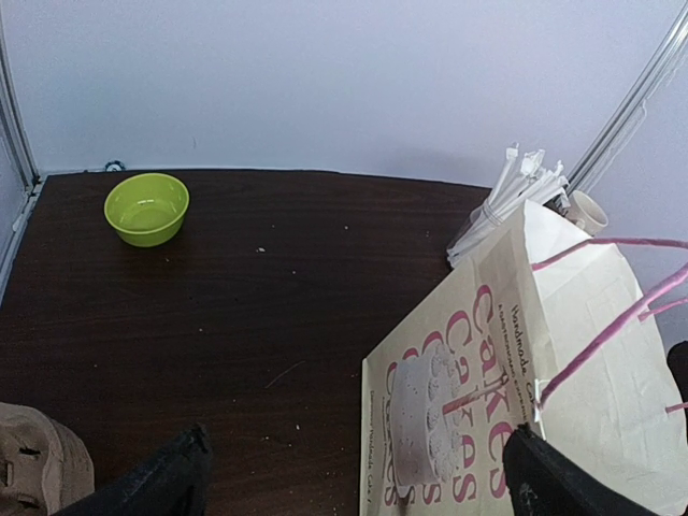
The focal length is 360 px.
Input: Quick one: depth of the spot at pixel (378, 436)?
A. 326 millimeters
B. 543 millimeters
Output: A. 326 millimeters
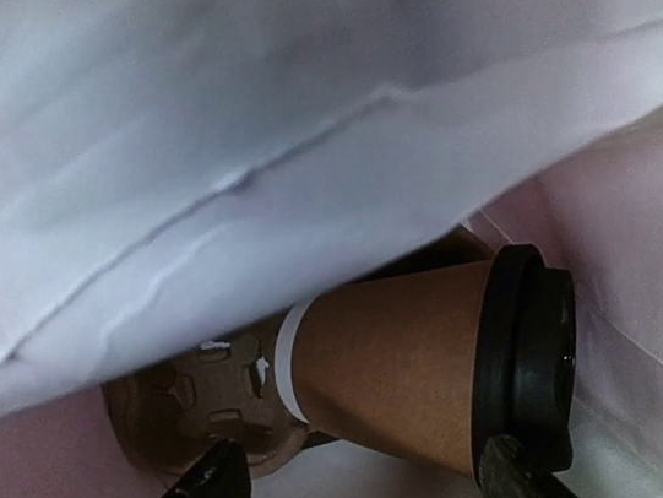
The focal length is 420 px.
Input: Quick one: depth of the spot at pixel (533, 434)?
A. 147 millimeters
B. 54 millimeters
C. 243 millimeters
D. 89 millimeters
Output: D. 89 millimeters
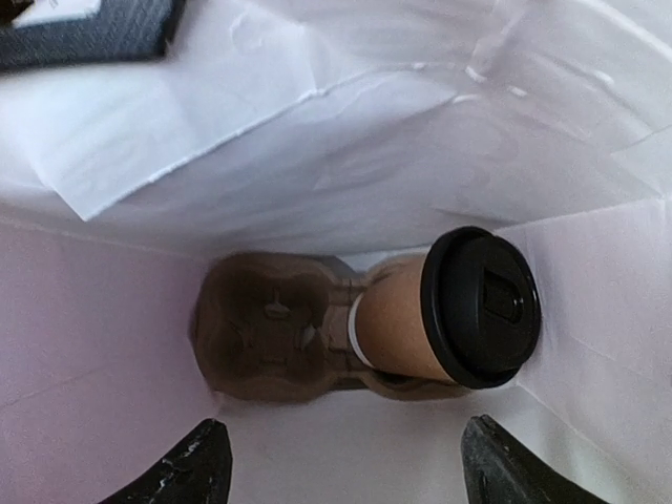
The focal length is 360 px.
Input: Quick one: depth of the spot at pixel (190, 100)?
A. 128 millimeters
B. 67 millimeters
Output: B. 67 millimeters
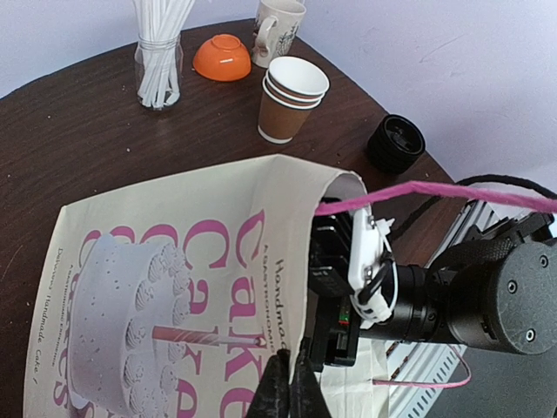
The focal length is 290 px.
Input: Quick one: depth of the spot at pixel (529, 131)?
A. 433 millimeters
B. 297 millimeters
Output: A. 433 millimeters
